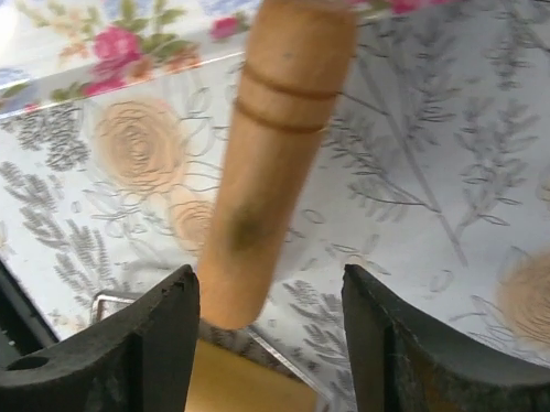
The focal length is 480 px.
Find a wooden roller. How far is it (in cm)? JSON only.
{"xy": [301, 38], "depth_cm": 11.9}
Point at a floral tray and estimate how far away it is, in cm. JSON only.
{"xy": [0, 30], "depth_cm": 18.4}
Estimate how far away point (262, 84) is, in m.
0.126
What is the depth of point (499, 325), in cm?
18.4
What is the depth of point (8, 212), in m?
0.227
